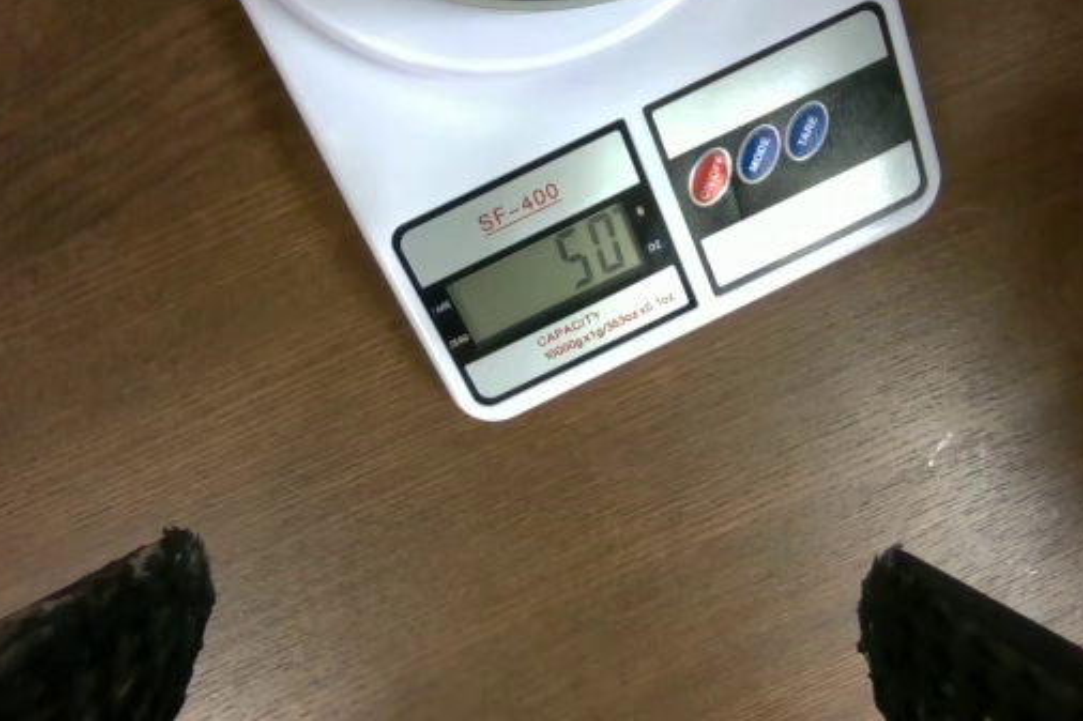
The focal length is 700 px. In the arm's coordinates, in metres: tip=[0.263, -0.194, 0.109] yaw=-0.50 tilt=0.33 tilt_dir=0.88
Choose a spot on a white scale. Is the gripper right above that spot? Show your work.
White scale: at (613, 161)
Going straight down, the gripper lands at: (522, 408)
Error right in the image ≈ 0.023 m
Error up in the image ≈ 0.067 m
Image right, in the arm's axes = (cos(yaw), sin(yaw)) = (cos(-0.50), sin(-0.50)) = (0.878, -0.479)
Image up, in the arm's axes = (-sin(yaw), cos(yaw)) = (0.479, 0.878)
Move = error right × image right + error up × image up = 0.023 × (0.878, -0.479) + 0.067 × (0.479, 0.878) = (0.052, 0.048) m
New position = tip + move = (0.263, -0.194) + (0.052, 0.048) = (0.315, -0.146) m
Distance to move = √(0.052² + 0.048²) = 0.071 m
Lined up (within 0.02 m)? 0.071 ≥ 0.02, so no
